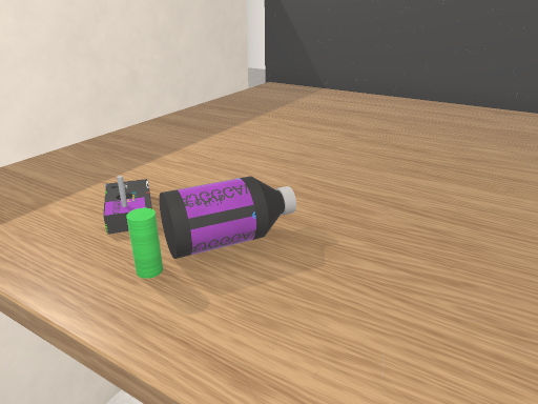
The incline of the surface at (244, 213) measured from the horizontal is 67°.
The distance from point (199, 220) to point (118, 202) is 5.5 in.
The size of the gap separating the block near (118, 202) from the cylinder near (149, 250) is 2.8 in.
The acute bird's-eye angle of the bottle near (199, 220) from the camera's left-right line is 25°.
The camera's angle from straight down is 64°.
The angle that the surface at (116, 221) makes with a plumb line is 0°.
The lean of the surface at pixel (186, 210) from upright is 47°.
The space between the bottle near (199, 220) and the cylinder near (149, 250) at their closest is 0.5 in.
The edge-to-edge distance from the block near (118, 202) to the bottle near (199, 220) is 1.2 in.
